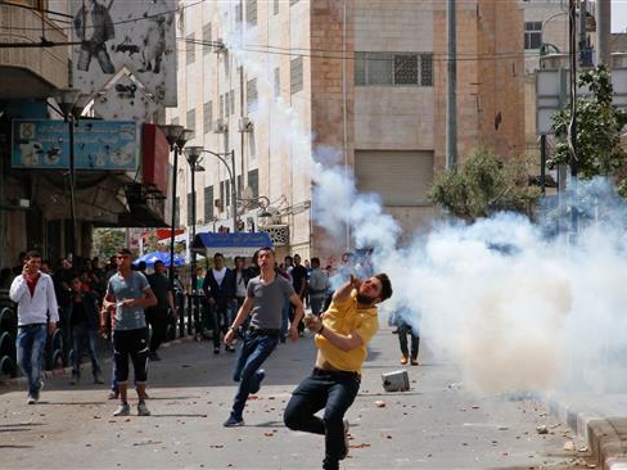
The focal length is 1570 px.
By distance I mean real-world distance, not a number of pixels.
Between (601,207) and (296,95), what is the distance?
38451mm

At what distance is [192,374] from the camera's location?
2314 cm

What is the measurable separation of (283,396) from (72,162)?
12936 mm

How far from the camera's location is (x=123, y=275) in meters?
16.9

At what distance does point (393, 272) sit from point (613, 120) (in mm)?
4489

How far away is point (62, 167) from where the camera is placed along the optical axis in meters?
31.2

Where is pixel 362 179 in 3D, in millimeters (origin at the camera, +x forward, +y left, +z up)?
(60838, -1916, 2165)

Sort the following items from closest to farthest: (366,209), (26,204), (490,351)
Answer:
(490,351), (26,204), (366,209)

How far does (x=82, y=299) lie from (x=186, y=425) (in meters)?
6.71

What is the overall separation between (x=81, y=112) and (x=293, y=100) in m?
28.2

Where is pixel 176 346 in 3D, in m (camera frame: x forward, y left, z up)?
(32.56, 2.84, -2.31)

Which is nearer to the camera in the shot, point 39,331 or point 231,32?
point 39,331

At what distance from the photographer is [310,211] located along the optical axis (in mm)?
59096

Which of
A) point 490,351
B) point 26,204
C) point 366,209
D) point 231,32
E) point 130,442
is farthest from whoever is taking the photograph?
point 231,32

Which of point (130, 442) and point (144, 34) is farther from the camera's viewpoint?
point (144, 34)

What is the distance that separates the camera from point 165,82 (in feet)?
127

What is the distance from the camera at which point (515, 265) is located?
18544 mm

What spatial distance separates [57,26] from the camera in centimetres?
3122

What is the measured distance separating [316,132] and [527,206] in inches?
363

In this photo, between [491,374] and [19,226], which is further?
[19,226]

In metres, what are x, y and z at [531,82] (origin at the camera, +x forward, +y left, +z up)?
(74.56, -10.32, 7.22)

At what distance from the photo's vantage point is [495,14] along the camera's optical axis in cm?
6378

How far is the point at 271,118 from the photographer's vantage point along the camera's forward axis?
64.7 metres
